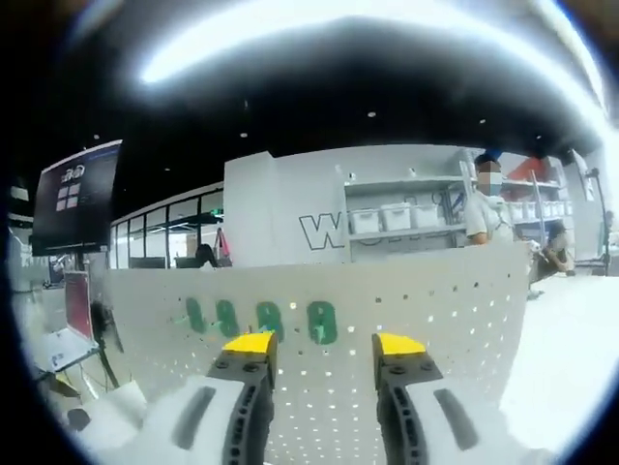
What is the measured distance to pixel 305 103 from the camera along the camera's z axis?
1933 millimetres

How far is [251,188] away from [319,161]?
3.455ft

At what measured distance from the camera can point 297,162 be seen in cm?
286.9

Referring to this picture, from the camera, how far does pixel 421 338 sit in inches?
6.52

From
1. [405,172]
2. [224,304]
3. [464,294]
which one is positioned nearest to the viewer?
[464,294]

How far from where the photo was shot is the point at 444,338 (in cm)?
16.2

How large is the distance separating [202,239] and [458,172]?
181.67 inches

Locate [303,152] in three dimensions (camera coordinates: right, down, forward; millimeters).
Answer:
(-283, -1291, 2898)

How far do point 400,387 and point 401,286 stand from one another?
11.7 cm

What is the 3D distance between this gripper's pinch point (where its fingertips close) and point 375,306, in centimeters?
5.9

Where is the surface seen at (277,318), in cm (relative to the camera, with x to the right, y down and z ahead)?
(-4.3, 7.7, 18.4)

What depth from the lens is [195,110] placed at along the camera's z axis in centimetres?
167.6

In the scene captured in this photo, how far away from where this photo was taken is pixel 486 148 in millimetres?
2496

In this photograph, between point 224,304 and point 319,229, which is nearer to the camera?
point 224,304

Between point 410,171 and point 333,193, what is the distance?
3.607ft

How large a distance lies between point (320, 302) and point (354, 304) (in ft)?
0.100

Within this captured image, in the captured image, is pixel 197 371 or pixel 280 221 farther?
pixel 280 221

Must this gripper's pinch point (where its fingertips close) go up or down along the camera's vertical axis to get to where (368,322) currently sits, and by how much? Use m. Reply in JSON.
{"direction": "down", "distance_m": 0.021}

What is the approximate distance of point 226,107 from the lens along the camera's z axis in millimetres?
1772

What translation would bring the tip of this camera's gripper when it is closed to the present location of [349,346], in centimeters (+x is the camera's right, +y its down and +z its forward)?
(1.5, 4.7, 4.7)

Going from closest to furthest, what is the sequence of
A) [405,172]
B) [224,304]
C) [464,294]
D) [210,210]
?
1. [464,294]
2. [224,304]
3. [405,172]
4. [210,210]

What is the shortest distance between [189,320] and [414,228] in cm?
213.2

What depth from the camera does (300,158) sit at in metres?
2.868

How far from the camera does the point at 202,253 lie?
208.7 centimetres

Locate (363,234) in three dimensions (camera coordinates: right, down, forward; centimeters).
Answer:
(42.0, -3.3, 206.1)

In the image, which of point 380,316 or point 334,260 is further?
point 334,260

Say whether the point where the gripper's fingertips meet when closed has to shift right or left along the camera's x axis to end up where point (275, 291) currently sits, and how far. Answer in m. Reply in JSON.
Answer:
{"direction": "left", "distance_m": 0.055}
